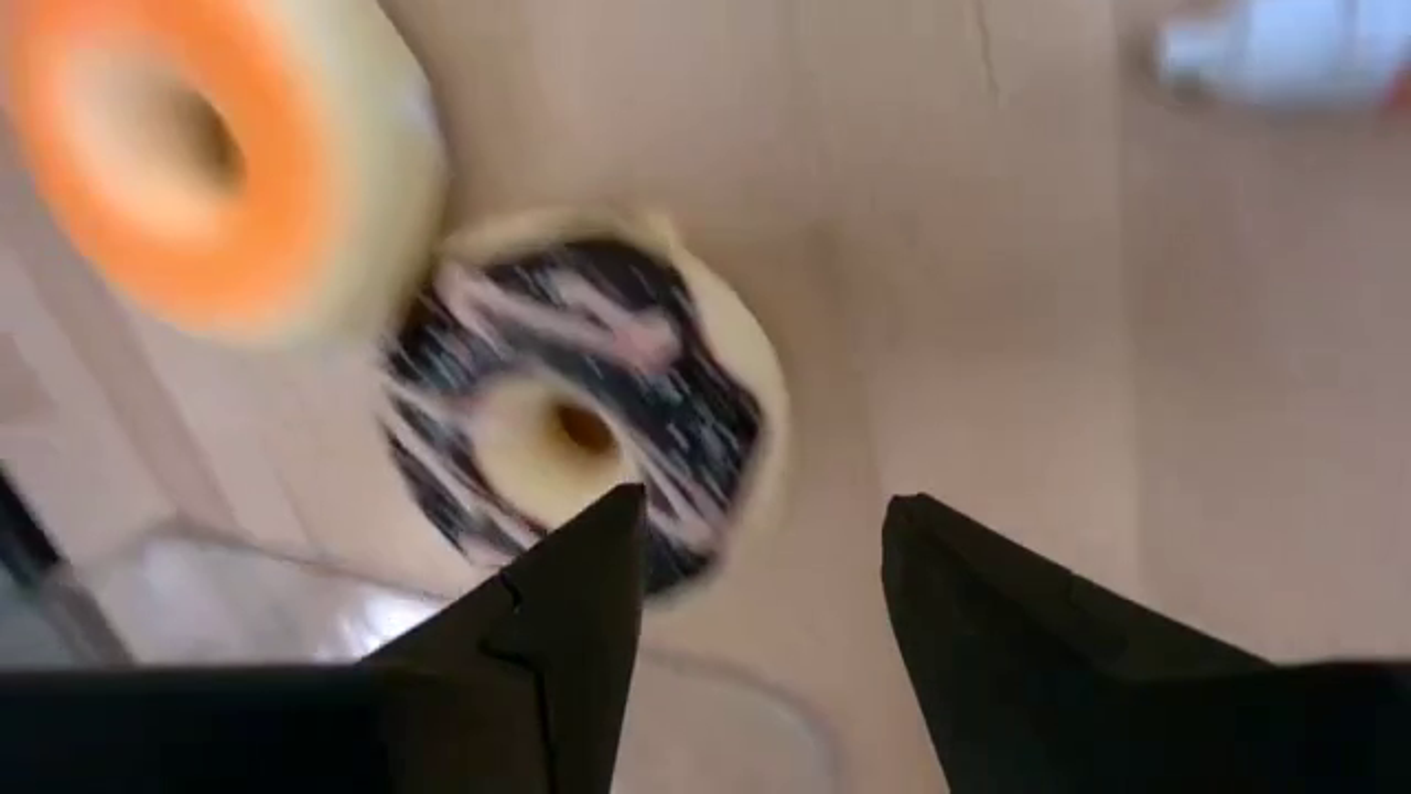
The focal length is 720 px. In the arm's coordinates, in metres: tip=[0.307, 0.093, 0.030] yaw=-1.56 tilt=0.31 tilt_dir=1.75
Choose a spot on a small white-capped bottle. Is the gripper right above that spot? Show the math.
Small white-capped bottle: pixel (1282, 54)
Going straight down, the gripper lands at: (812, 410)
Offset right in the image ~ 0.062 m
Offset up in the image ~ 0.064 m
Image right, in the arm's axes = (cos(yaw), sin(yaw)) = (cos(-1.56), sin(-1.56)) = (0.011, -1.000)
Image up, in the arm's axes = (-sin(yaw), cos(yaw)) = (1.000, 0.011)
Move = offset right * image right + offset up * image up = 0.062 * (0.011, -1.000) + 0.064 * (1.000, 0.011) = (0.065, -0.061) m
New position = tip + move = (0.307, 0.093) + (0.065, -0.061) = (0.372, 0.032) m
Length of the move = sqrt(0.065**2 + (-0.061)**2) = 0.089 m
Lined up (within 0.02 m)? 0.089 >= 0.02, so no
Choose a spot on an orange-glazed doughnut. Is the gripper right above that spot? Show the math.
Orange-glazed doughnut: pixel (228, 122)
Going straight down, the gripper lands at: (812, 410)
Offset right in the image ~ -0.099 m
Offset up in the image ~ 0.055 m
Image right, in the arm's axes = (cos(yaw), sin(yaw)) = (cos(-1.56), sin(-1.56)) = (0.011, -1.000)
Image up, in the arm's axes = (-sin(yaw), cos(yaw)) = (1.000, 0.011)
Move = offset right * image right + offset up * image up = -0.099 * (0.011, -1.000) + 0.055 * (1.000, 0.011) = (0.054, 0.100) m
New position = tip + move = (0.307, 0.093) + (0.054, 0.100) = (0.361, 0.193) m
Length of the move = sqrt(0.054**2 + 0.100**2) = 0.114 m
Lined up (within 0.02 m)? 0.114 >= 0.02, so no
